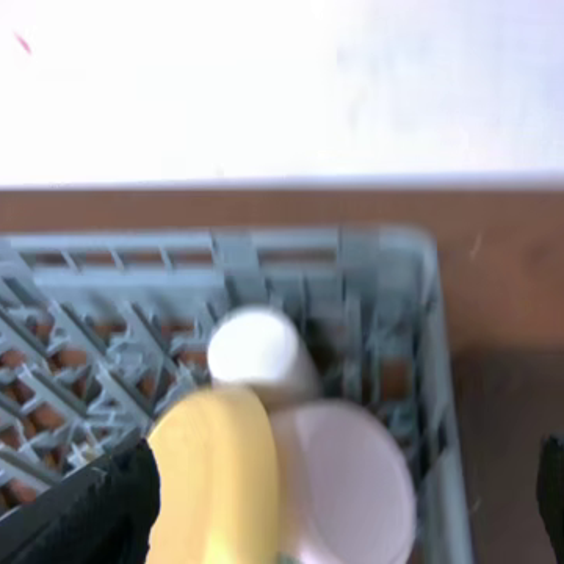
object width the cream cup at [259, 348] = 59 millimeters
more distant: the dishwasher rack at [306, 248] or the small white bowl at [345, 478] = The dishwasher rack
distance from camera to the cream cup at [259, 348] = 314 millimeters
